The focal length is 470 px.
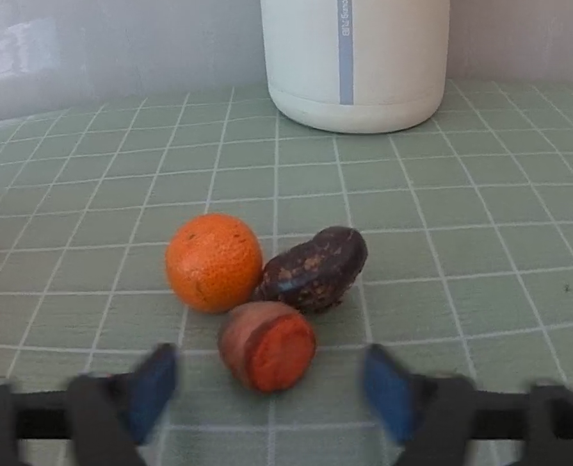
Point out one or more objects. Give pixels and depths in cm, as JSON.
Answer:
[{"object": "dark wrinkled fruit", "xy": [315, 277], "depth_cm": 16.8}, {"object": "tangerine", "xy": [214, 272], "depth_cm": 17.4}, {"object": "table", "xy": [571, 216], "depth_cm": 22.8}]

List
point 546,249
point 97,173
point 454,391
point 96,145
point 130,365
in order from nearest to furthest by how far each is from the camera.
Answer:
1. point 454,391
2. point 130,365
3. point 546,249
4. point 97,173
5. point 96,145

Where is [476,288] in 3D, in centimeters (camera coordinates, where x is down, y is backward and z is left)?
(2.4, -19.4, -8.2)

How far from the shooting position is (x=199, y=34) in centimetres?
39.1

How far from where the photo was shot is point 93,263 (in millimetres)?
223

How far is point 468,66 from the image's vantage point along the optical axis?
395mm

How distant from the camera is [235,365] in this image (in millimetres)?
148

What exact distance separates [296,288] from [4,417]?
0.12 metres

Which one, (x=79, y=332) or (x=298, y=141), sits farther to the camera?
(x=298, y=141)

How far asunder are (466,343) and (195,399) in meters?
0.10

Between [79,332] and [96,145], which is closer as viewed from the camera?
[79,332]

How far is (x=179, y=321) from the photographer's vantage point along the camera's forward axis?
0.19 m

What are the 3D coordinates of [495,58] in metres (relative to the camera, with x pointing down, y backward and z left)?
(-0.160, -0.388, -0.193)

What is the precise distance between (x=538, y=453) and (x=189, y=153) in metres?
0.28

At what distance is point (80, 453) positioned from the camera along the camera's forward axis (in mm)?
62

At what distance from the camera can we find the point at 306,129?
320 millimetres

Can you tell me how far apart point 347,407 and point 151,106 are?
0.30m

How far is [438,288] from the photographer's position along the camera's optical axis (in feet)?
0.64
